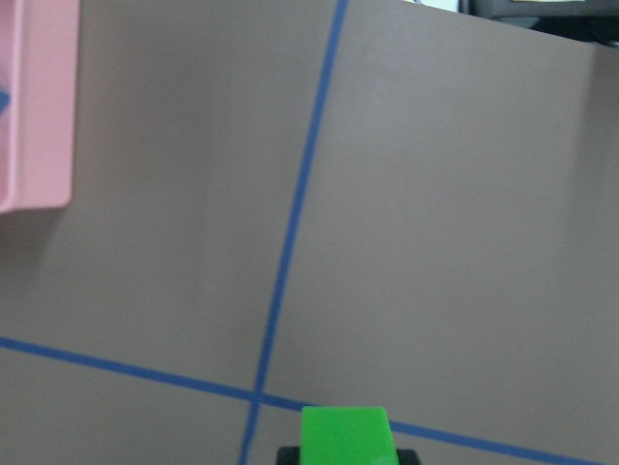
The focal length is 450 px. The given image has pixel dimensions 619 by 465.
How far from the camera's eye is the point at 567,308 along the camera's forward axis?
17.13 inches

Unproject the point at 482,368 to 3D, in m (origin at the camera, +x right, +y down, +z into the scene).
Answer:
(0.166, 0.133, 0.433)

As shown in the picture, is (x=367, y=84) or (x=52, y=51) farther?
(x=367, y=84)

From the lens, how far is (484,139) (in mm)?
434

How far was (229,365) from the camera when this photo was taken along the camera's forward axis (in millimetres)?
428

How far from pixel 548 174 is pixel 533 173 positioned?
15mm

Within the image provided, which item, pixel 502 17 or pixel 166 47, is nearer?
pixel 166 47

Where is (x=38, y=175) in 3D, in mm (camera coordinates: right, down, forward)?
(-219, -44, 359)

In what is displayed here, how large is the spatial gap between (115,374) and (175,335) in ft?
0.22

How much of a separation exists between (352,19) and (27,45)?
27.9 cm

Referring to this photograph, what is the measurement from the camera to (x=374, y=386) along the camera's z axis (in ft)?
1.41

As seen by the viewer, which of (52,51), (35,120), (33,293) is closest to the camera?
(35,120)

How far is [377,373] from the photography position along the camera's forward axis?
0.43 m

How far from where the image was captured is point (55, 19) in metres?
0.38

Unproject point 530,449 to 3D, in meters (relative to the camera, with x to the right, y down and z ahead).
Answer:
(0.214, 0.212, 0.433)

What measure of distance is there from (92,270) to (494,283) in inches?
15.23

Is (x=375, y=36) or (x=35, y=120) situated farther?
(x=375, y=36)

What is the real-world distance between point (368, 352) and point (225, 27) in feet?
1.12

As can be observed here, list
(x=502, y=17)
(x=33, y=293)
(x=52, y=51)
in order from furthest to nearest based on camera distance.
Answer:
1. (x=502, y=17)
2. (x=33, y=293)
3. (x=52, y=51)

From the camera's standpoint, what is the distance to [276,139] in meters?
0.43

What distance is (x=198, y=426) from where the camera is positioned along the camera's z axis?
42.7 cm

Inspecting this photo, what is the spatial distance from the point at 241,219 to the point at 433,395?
0.25m

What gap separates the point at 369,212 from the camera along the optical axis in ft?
1.42
